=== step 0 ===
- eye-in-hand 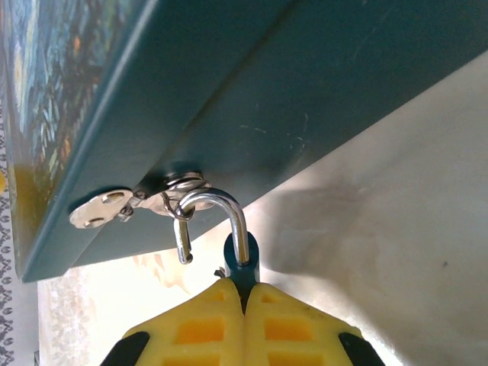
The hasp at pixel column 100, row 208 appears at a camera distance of 7.4 centimeters.
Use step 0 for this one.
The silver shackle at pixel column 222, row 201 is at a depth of 8.6 centimeters.
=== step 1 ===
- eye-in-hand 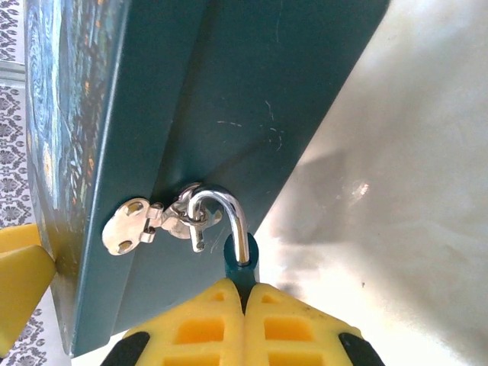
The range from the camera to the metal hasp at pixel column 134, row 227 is 8.5 centimeters.
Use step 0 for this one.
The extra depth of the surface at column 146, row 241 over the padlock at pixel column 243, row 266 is 3.9 centimeters.
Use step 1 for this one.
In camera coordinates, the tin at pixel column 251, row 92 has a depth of 8.0 centimeters.
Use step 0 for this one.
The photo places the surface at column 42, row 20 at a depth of 7.2 centimeters.
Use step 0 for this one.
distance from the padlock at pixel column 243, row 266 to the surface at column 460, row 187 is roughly 6.3 centimeters
